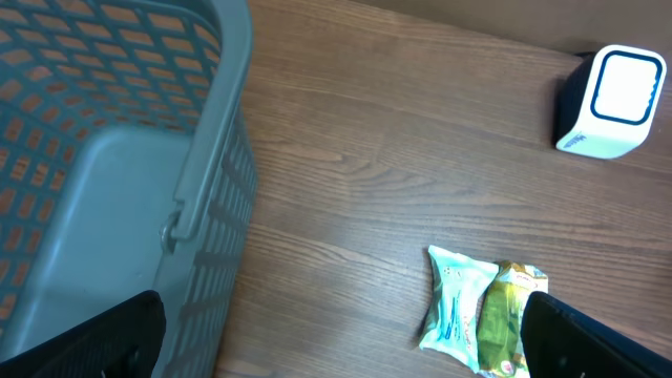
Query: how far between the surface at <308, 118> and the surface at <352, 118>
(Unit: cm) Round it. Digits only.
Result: 6
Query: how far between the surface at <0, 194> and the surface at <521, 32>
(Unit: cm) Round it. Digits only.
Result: 69
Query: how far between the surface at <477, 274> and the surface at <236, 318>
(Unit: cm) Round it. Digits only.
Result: 30
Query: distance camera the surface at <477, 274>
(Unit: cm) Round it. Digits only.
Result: 42
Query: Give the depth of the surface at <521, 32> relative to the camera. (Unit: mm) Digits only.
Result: 515
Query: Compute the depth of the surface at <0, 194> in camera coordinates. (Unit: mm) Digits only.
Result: 345
